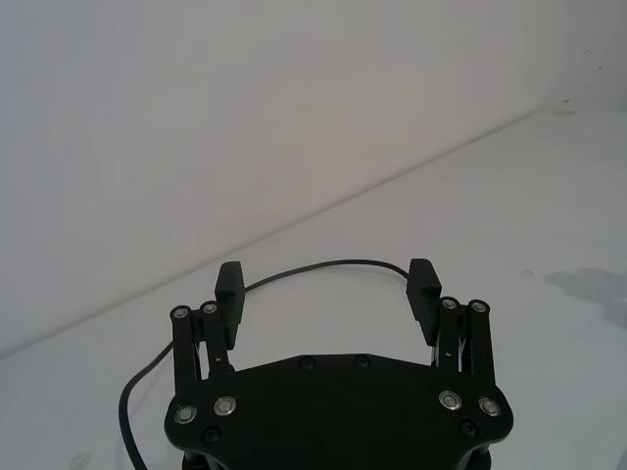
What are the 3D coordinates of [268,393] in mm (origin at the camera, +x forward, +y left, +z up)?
(104, 12, -43)

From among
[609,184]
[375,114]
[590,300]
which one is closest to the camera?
[590,300]

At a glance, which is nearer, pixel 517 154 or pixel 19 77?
pixel 19 77

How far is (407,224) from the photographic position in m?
0.46

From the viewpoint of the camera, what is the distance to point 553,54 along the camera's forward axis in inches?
26.17

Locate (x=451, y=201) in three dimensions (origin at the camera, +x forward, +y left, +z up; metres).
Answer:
(0.489, -0.176, 0.045)

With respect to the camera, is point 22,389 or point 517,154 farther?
point 517,154

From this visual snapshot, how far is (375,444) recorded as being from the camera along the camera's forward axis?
0.299ft

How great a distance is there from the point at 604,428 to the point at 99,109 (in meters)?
0.47

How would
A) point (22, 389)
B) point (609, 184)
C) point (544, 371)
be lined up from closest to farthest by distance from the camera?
point (544, 371), point (22, 389), point (609, 184)

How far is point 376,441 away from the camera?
0.300 ft

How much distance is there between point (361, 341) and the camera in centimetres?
32.3

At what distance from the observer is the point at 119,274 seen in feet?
1.42

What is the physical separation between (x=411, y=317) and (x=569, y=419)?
0.430 ft

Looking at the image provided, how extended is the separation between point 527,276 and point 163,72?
1.310 feet

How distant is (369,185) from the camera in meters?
0.58

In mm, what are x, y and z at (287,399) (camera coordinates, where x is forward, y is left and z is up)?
(102, 7, -43)

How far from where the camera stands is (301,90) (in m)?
0.47

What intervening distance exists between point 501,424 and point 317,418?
4.6 centimetres

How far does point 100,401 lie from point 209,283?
169 mm

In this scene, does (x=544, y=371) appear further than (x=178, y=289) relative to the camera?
No

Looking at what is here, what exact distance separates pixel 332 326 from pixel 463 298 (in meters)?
0.12

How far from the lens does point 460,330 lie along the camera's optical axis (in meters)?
0.14
